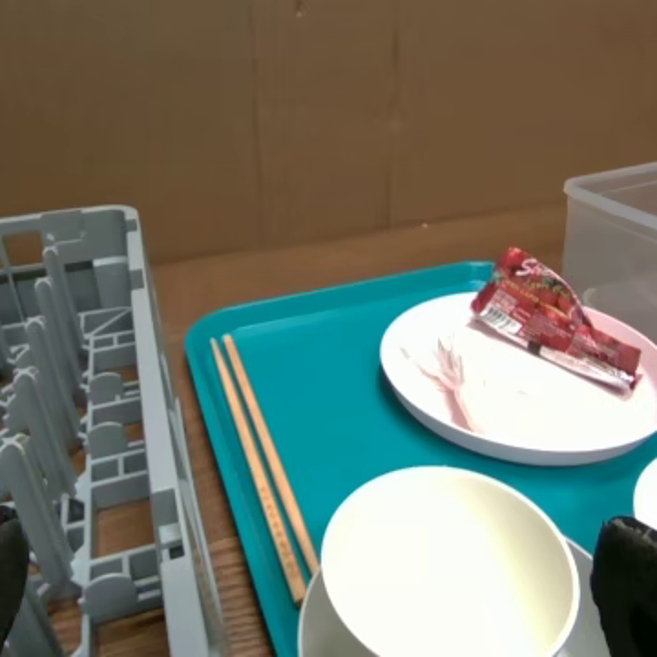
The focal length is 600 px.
Relative to the jaws, the side-to-side position of the cup is 4.4 centimeters right.
Lining my fingers up with the red wrapper takes a sideways move of 17.4 centimeters right.
The gap between the jaw tips and the small white tissue is about 32.6 centimeters.
The along-axis distance from the fingertips to the cup works out to 6.6 centimeters.
The approach-axis offset between the TCP and the red wrapper is 31.1 centimeters.
